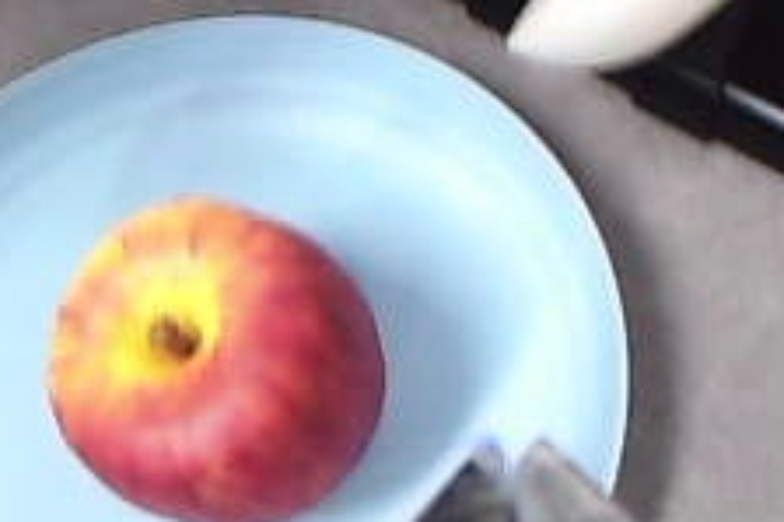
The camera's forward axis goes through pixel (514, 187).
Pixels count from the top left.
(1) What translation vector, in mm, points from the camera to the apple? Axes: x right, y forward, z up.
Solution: (-60, 320, -36)
